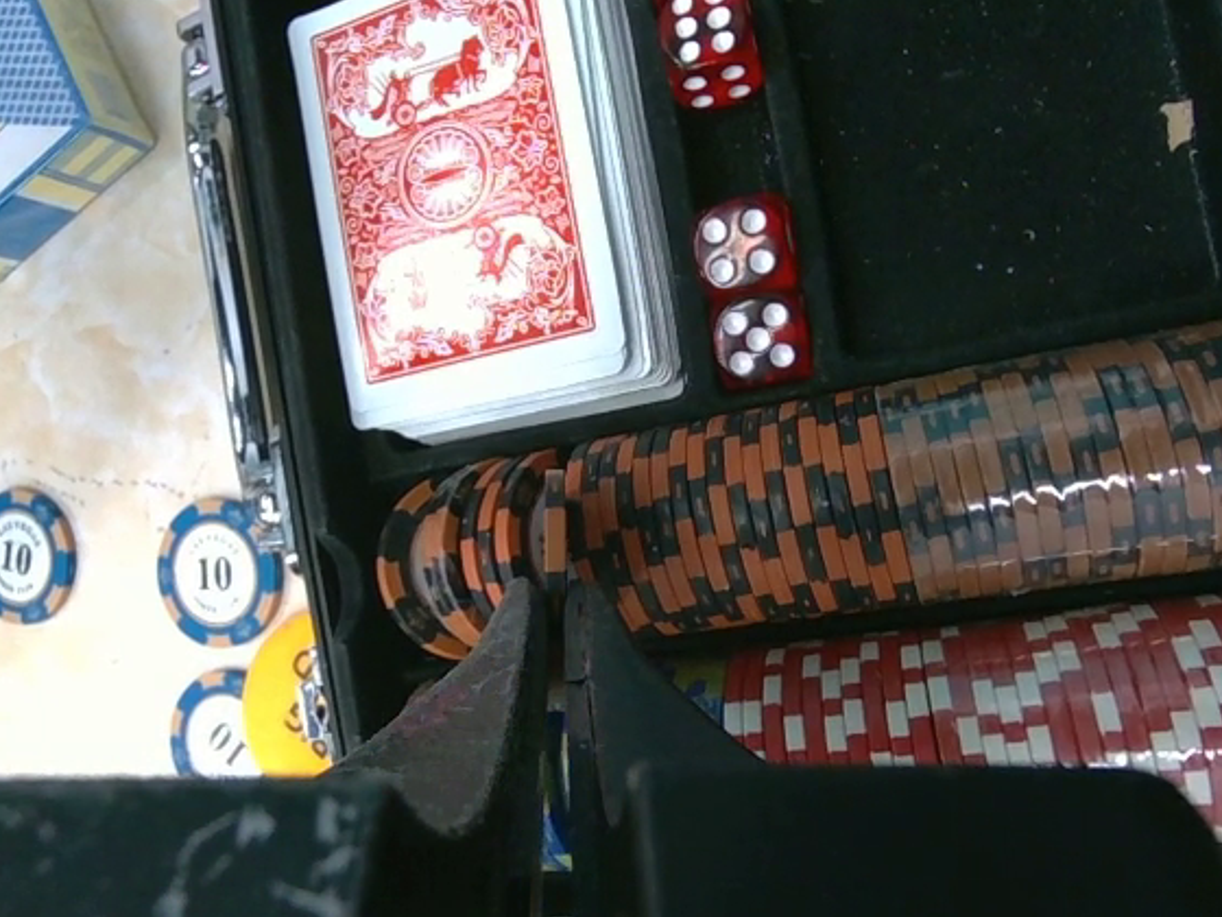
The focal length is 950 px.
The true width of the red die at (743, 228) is 1.8 centimetres.
